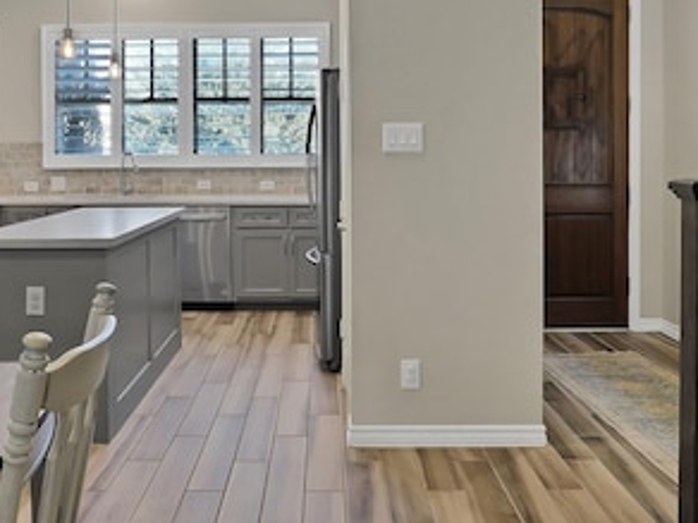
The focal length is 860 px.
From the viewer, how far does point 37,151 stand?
6924mm

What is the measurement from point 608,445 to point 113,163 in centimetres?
469

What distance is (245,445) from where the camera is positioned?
142 inches

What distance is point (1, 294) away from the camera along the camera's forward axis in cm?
352

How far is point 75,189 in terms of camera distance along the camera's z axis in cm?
696

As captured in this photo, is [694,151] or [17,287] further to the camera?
[694,151]

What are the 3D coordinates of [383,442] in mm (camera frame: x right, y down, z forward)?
(135, 735, 3625)

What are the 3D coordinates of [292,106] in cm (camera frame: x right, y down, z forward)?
(-47, -129, 695)

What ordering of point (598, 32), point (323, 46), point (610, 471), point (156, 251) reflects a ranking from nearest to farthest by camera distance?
1. point (610, 471)
2. point (156, 251)
3. point (598, 32)
4. point (323, 46)

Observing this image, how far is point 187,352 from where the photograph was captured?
207 inches

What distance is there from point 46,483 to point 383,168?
2500mm

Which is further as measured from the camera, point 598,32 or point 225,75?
point 225,75

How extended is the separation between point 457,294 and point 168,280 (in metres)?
2.03

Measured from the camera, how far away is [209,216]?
21.3ft

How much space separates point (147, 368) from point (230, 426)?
72 centimetres

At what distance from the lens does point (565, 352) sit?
5349 mm

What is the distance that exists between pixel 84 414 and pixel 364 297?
236 centimetres

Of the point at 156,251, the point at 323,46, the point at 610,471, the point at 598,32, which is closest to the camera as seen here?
the point at 610,471

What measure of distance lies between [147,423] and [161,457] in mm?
438

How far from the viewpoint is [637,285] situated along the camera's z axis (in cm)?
586

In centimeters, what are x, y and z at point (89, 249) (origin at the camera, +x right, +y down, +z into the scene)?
(-107, -5, 349)

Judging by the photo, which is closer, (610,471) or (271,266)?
(610,471)

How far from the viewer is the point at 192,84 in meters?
6.89
